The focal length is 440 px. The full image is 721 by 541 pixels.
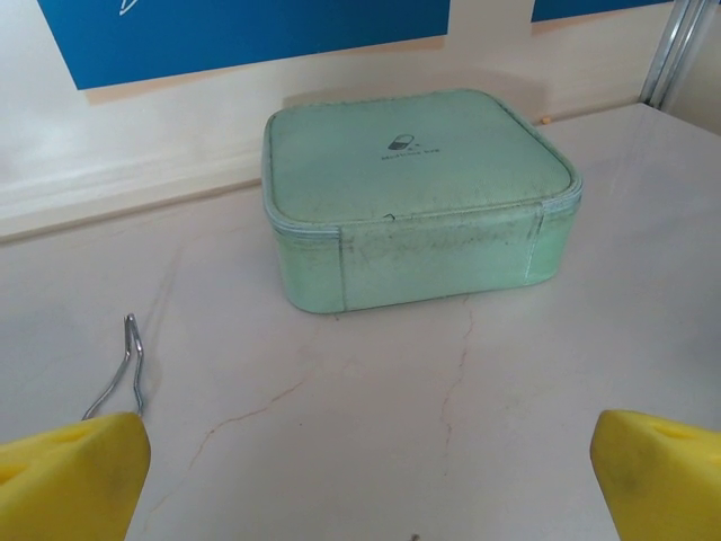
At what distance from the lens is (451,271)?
0.354 metres

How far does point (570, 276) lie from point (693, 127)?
41.0 cm

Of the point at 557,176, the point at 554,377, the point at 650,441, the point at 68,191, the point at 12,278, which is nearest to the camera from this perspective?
the point at 650,441

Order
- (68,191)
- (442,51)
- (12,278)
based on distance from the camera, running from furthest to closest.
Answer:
(442,51)
(68,191)
(12,278)

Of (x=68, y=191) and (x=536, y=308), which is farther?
(x=68, y=191)

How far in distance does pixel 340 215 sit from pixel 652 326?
0.263 meters

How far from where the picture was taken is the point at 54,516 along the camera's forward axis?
69mm

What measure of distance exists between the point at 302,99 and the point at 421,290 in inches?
11.61

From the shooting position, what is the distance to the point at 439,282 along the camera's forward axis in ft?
1.183

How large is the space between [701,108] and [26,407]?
35.72 inches

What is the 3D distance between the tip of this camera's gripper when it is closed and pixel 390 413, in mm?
217

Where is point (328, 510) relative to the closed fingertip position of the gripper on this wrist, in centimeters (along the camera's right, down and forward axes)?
(-2.1, 10.4, 16.2)

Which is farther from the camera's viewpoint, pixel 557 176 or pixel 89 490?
pixel 557 176

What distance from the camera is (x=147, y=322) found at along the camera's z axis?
37.0cm

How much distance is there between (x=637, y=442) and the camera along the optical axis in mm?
79

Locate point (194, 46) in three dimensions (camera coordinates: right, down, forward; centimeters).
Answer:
(-17.0, -22.7, 44.7)

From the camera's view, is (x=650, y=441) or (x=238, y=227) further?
(x=238, y=227)

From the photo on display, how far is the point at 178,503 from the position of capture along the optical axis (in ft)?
0.854

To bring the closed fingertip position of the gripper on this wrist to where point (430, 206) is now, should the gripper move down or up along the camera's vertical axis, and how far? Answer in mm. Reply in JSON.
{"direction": "up", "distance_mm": 82}

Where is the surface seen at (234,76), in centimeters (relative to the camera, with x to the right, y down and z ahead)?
(-13.7, -21.0, 47.8)

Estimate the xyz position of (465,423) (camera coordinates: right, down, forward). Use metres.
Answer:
(0.069, 0.102, 0.293)

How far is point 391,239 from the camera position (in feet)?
1.067

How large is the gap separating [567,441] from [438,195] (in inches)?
7.51

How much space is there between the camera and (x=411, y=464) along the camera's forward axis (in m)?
0.274

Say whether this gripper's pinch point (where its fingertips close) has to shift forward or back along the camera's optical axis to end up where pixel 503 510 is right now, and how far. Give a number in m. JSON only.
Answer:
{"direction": "forward", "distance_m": 0.159}

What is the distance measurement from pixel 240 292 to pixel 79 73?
0.882 ft

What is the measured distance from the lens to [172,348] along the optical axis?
1.141 feet
